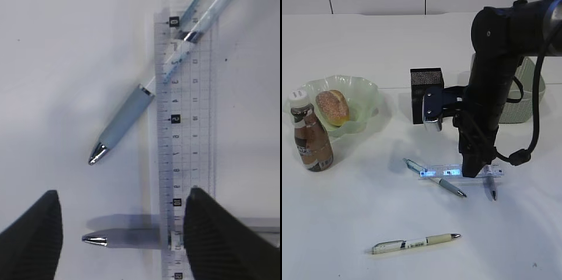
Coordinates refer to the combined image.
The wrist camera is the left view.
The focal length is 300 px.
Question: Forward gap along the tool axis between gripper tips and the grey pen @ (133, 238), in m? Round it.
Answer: approximately 0.04 meters

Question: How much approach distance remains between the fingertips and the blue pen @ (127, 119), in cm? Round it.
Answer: approximately 6 centimeters

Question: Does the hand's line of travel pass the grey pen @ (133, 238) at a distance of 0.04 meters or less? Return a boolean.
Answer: false

